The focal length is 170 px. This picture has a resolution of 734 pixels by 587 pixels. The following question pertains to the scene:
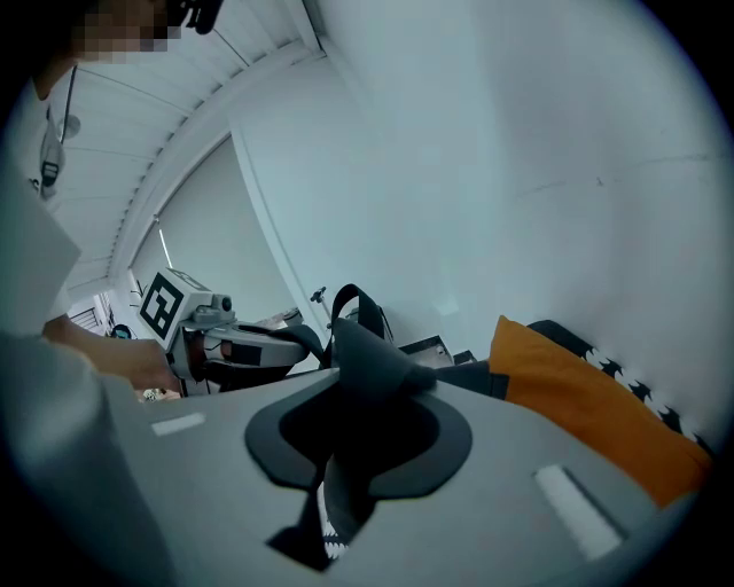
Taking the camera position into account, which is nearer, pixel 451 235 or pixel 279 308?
pixel 451 235

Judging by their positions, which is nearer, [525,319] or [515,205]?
[515,205]

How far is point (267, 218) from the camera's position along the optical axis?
1.18m

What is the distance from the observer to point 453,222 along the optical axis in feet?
3.35

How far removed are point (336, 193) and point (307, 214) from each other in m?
0.26

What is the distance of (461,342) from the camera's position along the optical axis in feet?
4.08

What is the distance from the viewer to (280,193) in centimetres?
112.8

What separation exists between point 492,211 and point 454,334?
921mm

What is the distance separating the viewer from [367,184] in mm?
1076

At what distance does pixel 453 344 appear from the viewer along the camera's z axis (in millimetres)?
1253

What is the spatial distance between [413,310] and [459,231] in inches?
25.75

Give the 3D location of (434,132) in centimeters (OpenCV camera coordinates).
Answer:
(45.3, -103.8, 87.8)

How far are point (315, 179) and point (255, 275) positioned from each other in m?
1.04

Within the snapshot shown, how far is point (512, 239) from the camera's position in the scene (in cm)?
95.8

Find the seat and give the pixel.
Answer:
(585, 407)

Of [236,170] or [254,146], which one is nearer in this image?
[254,146]

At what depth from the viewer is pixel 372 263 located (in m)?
1.22

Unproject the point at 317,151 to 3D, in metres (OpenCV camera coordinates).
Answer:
(-0.352, -0.980, 1.033)

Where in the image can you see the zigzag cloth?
(625, 377)
